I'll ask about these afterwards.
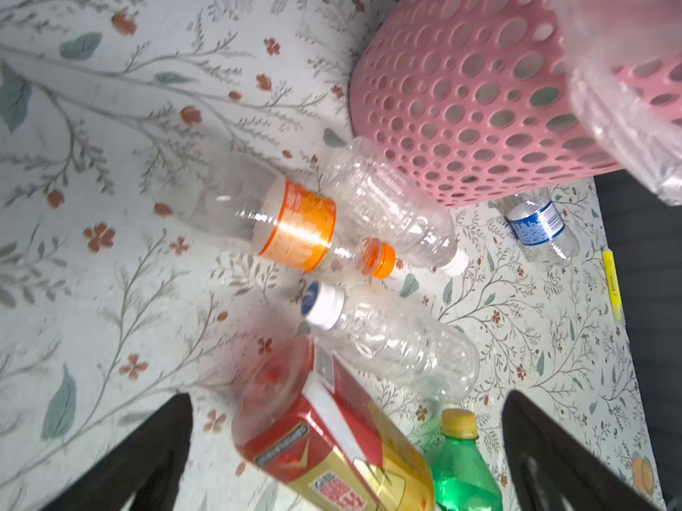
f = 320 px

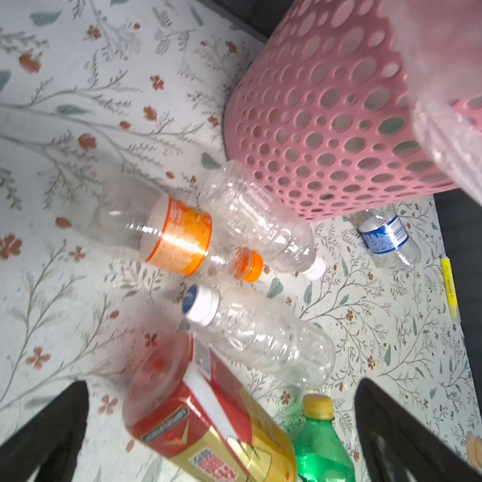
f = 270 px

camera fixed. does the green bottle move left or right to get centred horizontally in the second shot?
Left.
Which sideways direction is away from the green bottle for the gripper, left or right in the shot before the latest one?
Left.
